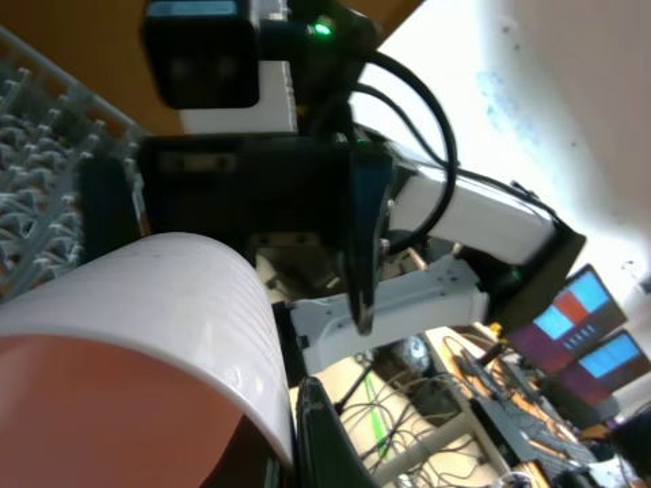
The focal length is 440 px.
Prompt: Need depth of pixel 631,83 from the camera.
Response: about 123.7 in

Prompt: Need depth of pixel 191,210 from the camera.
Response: about 8.4 in

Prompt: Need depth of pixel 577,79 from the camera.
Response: about 122.2 in

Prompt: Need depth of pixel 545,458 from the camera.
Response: about 54.1 in

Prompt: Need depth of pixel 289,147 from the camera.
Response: about 7.9 in

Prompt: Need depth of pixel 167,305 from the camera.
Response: about 2.8 in

